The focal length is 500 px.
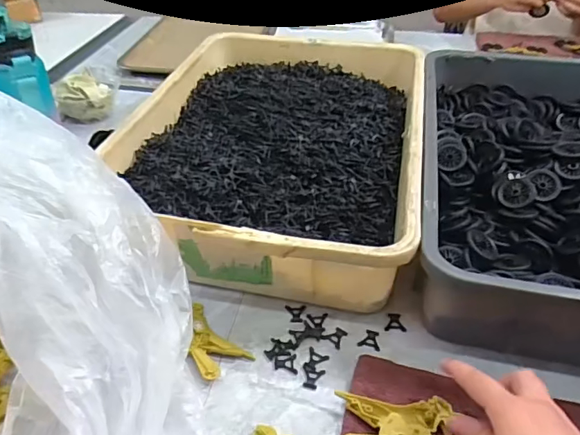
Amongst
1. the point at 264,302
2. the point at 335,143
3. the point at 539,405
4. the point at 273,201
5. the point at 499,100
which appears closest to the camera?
the point at 539,405

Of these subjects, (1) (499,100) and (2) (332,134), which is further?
(1) (499,100)

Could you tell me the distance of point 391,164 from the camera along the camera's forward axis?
62.0 centimetres

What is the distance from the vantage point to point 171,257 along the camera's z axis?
431mm

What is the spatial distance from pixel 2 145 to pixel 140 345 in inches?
7.83

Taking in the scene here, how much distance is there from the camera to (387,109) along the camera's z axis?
2.397ft

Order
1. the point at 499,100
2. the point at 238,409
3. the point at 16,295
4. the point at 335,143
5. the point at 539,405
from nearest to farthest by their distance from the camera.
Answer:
the point at 539,405, the point at 16,295, the point at 238,409, the point at 335,143, the point at 499,100

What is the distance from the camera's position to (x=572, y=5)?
993 mm

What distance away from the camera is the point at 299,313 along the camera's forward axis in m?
0.502

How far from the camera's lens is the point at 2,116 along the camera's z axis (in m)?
0.413

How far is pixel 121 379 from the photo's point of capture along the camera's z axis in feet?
1.231

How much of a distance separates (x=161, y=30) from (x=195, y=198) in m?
0.723

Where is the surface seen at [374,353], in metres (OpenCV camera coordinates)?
(0.077, 0.125, 0.466)

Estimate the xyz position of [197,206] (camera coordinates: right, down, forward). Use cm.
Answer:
(-10.2, -1.3, 54.5)

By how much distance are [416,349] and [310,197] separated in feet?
0.681

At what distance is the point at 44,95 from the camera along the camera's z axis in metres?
0.597

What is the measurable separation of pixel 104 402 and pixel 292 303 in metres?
0.206

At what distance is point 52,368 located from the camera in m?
0.343

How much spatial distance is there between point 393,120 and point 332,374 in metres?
0.390

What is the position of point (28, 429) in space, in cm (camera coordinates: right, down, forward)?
(-20.0, 16.2, 37.0)

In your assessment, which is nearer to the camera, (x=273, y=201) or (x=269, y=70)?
(x=273, y=201)

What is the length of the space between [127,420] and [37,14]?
1173mm

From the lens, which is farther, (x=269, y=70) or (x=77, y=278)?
(x=269, y=70)
